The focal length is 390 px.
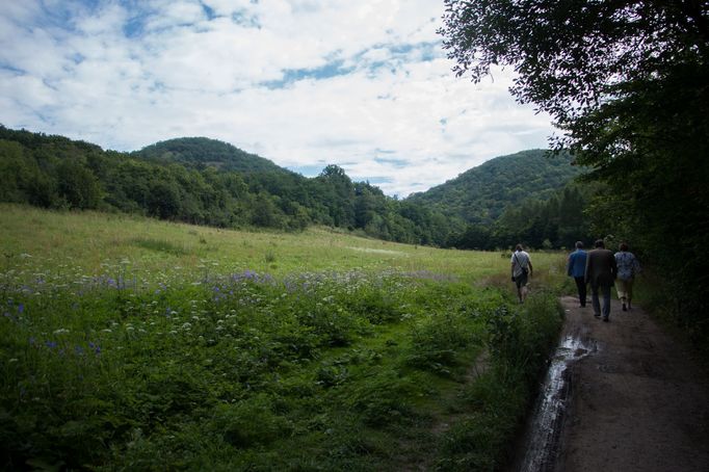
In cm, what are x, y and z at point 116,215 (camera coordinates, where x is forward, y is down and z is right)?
(3500, -181, -2126)

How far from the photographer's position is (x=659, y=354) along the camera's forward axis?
27.6 ft

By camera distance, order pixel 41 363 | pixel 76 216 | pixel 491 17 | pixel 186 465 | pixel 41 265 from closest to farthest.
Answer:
1. pixel 186 465
2. pixel 41 363
3. pixel 491 17
4. pixel 41 265
5. pixel 76 216

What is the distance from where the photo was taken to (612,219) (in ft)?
45.7

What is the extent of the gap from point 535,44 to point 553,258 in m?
27.9

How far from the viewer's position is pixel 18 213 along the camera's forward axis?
22.5 meters

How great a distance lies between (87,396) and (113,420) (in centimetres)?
51

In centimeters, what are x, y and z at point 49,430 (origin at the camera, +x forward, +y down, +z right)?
(384, 192, -300)

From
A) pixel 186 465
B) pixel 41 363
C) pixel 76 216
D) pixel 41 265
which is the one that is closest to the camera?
pixel 186 465

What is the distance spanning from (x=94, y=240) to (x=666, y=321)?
24183mm

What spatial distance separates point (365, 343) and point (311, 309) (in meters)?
1.71

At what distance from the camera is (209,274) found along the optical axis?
12820mm

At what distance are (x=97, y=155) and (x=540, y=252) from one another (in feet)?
238

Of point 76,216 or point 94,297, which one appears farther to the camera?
point 76,216

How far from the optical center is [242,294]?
1005cm

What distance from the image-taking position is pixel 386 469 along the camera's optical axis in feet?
13.6

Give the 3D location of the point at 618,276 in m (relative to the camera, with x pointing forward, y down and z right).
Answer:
(12.91, 1.32, 8.70)

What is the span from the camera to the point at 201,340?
7055mm

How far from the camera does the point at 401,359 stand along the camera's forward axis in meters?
7.41

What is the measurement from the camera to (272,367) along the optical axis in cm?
678

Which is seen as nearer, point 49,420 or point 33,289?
point 49,420

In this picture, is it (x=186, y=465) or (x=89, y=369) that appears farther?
(x=89, y=369)

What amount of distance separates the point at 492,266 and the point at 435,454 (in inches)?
943
